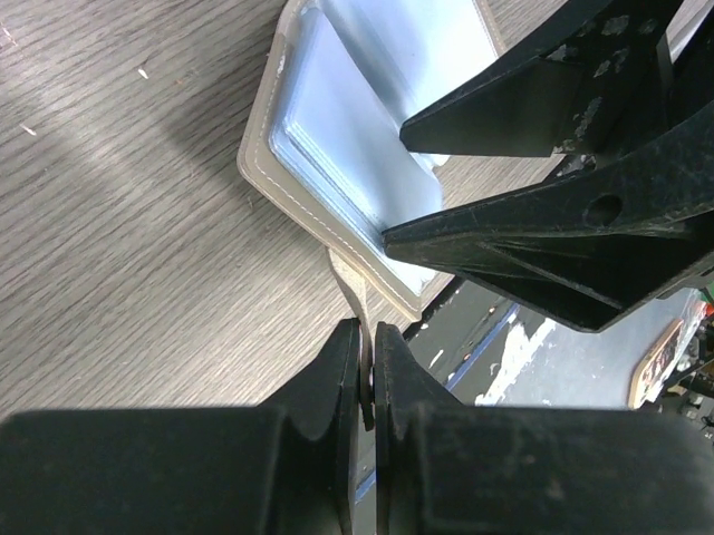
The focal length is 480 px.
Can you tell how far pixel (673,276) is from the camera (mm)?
121
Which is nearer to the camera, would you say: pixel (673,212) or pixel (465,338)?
pixel (673,212)
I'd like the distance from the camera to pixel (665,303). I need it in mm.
623
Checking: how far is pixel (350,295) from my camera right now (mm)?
158
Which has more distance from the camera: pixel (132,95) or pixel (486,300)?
pixel (486,300)
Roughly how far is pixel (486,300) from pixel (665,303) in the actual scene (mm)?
448
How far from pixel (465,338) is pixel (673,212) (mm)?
219
